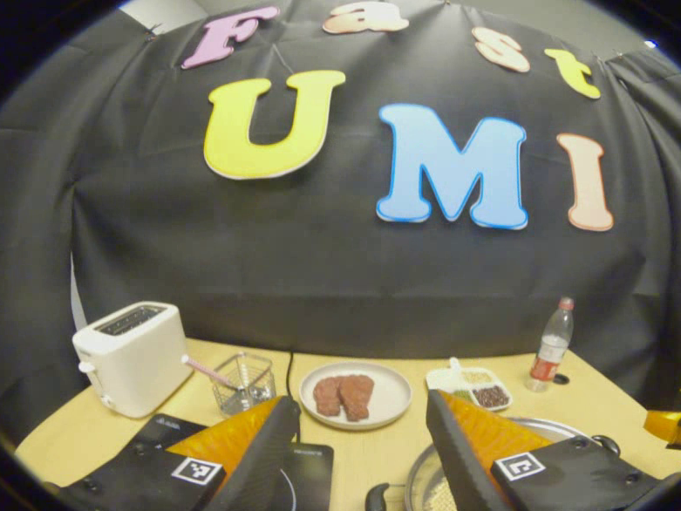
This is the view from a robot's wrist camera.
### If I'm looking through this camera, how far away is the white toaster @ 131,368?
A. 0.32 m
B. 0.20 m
A

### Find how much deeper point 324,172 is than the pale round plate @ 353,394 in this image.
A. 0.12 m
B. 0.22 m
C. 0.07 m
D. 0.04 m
A

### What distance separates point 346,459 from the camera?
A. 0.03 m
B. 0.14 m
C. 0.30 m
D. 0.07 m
C

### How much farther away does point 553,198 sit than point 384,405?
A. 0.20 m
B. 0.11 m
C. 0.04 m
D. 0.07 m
B

